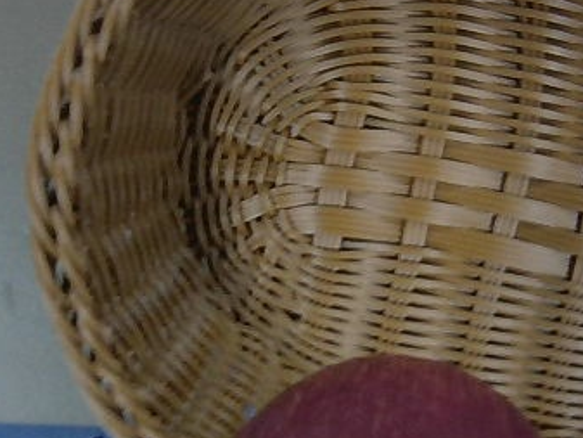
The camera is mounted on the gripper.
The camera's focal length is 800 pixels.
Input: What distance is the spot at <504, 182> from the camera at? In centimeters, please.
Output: 30.0 cm.
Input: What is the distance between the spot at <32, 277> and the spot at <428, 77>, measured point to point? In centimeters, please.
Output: 17.2 cm.
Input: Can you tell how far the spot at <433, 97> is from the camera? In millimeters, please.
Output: 295 mm.
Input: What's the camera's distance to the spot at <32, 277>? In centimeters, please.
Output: 32.0 cm.
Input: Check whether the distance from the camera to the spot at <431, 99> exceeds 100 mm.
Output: Yes.
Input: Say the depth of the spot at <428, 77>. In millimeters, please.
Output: 297 mm.
